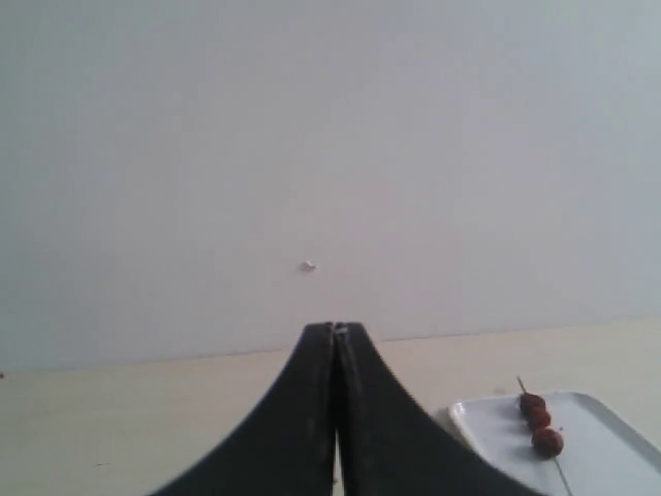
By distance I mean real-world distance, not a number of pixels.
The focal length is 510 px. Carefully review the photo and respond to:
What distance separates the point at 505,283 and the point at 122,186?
0.57m

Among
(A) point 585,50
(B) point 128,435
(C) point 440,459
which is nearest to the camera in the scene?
(C) point 440,459

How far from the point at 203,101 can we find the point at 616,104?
593mm

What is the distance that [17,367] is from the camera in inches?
25.86

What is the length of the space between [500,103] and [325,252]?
32.3 cm

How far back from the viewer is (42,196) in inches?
24.35

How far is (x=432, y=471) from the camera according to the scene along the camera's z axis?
0.205ft

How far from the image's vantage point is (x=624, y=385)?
0.66 meters

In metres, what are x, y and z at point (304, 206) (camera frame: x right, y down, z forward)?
(-0.033, -0.026, 0.692)

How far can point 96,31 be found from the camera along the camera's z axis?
1.925ft

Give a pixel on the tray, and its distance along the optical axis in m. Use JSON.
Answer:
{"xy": [608, 455], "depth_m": 0.525}

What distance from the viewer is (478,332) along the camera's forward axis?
80.5cm

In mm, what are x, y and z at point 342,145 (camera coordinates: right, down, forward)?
(19, -107, 683)

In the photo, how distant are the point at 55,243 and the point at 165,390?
226 mm

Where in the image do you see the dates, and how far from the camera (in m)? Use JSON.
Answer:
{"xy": [536, 420], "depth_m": 0.562}

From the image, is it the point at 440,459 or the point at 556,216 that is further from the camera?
the point at 556,216

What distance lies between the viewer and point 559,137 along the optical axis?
2.471ft

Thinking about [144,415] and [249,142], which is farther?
[249,142]

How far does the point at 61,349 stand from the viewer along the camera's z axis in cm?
66.5
